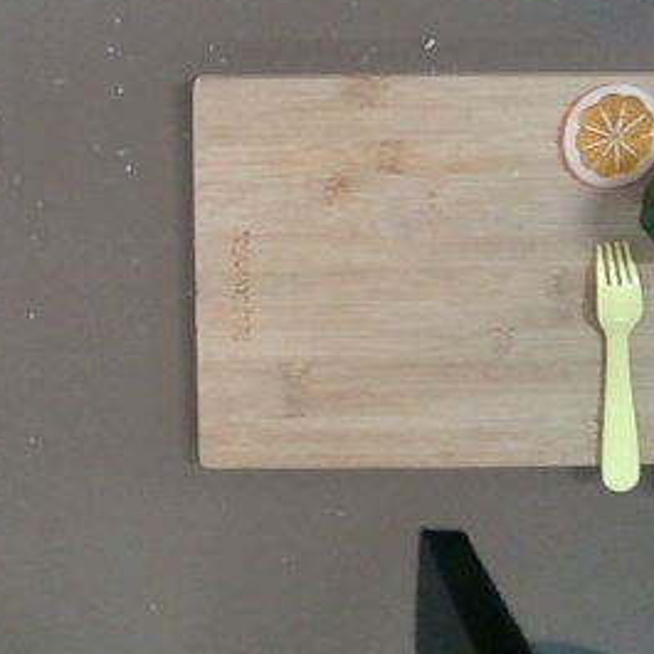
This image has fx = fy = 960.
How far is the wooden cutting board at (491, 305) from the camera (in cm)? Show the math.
Real span ≈ 23.7 cm
Opposite edges: (489, 75), (493, 465)
Span in the image = √((493 − 489)² + (465 − 75)²) = 390 px
Distance = focal length × real span ÷ span in the image = 960 × 23.7 ÷ 390 = 58.3 cm
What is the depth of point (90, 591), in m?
0.62
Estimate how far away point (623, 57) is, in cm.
53.5
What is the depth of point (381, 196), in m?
0.54
